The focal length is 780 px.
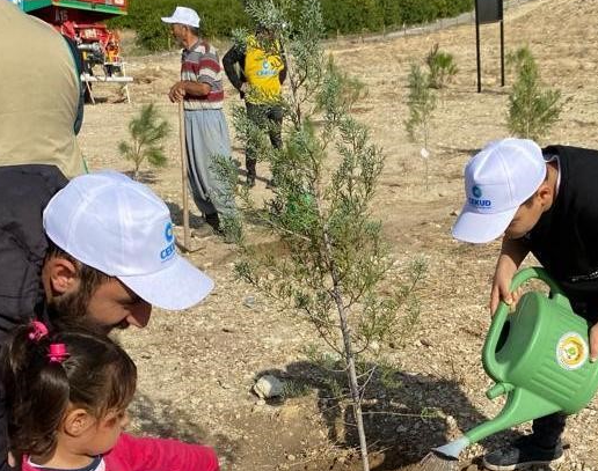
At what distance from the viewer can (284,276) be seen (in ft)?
8.05

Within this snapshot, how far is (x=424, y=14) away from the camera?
33.9 m

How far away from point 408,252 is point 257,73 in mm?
2182

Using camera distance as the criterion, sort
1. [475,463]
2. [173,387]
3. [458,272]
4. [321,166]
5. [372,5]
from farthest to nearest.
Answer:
[372,5]
[458,272]
[173,387]
[475,463]
[321,166]

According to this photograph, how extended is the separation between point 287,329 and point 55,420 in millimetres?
2899

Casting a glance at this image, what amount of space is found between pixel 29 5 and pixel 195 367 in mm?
13486

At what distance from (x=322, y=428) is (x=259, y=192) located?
4279 millimetres

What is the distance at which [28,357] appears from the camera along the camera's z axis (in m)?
1.32

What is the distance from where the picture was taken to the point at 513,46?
20.4 m

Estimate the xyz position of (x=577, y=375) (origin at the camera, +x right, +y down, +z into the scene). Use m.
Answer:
(0.80, 0.40, 2.25)

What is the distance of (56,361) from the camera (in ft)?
4.38

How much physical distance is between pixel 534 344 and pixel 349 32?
3024 cm

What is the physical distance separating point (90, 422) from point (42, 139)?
1557 millimetres

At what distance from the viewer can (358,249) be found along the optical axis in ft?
7.79

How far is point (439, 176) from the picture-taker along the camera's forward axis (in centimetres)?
771

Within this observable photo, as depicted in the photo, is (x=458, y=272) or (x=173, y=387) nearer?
(x=173, y=387)

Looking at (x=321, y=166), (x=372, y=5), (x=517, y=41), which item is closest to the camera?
(x=321, y=166)

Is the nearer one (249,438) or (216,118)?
(249,438)

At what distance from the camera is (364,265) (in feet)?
7.65

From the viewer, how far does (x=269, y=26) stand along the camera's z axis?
6.84ft

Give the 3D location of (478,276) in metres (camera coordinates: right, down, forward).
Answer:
(1.10, 0.25, 4.77)

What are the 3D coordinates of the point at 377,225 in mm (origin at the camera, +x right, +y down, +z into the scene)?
(230, -31, 2288)

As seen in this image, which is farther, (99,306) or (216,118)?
(216,118)
